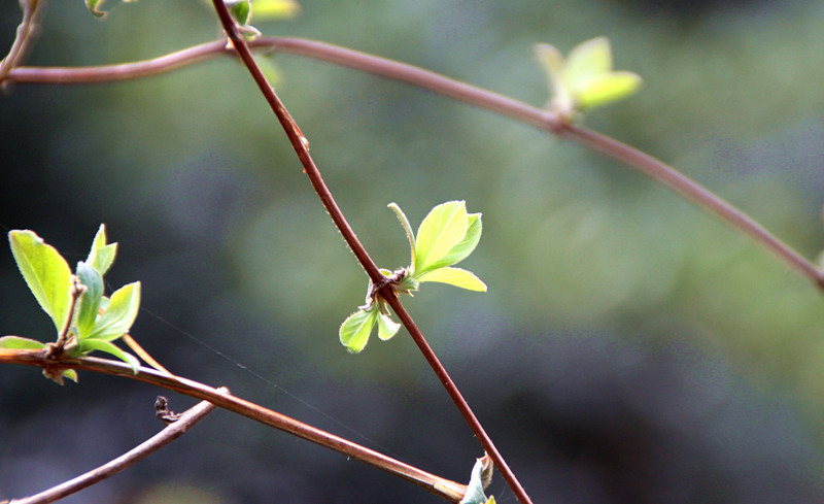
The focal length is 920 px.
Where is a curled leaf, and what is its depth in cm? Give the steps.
Position in the image: (43, 273)
Endpoints: (21, 230), (65, 324)
Size in the image = √((65 − 21)² + (324 − 230)²) = 104 px
Physical size ≈ 2.3 cm
Distance from the camera = focal length × physical size ÷ size in the image = 920 × 2.3 ÷ 104 = 20.3 cm
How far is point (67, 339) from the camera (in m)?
0.197
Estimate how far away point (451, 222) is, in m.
0.217
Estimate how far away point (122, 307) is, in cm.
20.3
